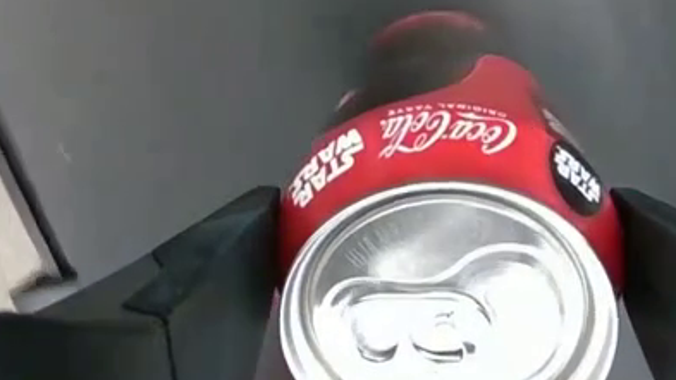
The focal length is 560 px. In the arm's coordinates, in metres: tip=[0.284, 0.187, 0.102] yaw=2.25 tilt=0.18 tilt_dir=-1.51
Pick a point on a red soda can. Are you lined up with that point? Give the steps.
Red soda can: pixel (437, 167)
Going straight down, the gripper lands at: (449, 203)
Gap right in the picture ≈ -0.001 m
Gap up in the picture ≈ 0.014 m
Picture right, in the arm's axes = (cos(yaw), sin(yaw)) = (cos(2.25), sin(2.25)) = (-0.628, 0.778)
Picture up, in the arm's axes = (-sin(yaw), cos(yaw)) = (-0.778, -0.628)
Move = gap right × picture right + gap up × picture up = -0.001 × (-0.628, 0.778) + 0.014 × (-0.778, -0.628) = (-0.010, -0.010) m
Target = tip + move = (0.284, 0.187) + (-0.010, -0.010) = (0.274, 0.177) m
Length of the move = √((-0.010)² + (-0.010)²) = 0.014 m
Lined up (within 0.02 m)? 0.014 < 0.02, so yes
